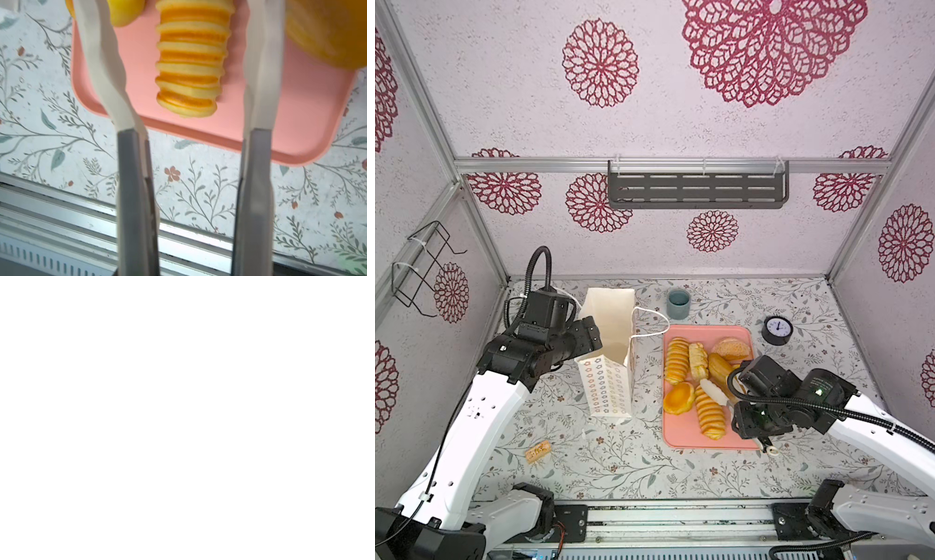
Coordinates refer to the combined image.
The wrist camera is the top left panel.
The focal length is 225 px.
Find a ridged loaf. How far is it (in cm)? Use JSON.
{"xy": [192, 38], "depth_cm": 17.8}
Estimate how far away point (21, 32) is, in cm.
25.3
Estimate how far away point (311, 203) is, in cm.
23.4
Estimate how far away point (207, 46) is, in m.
0.176
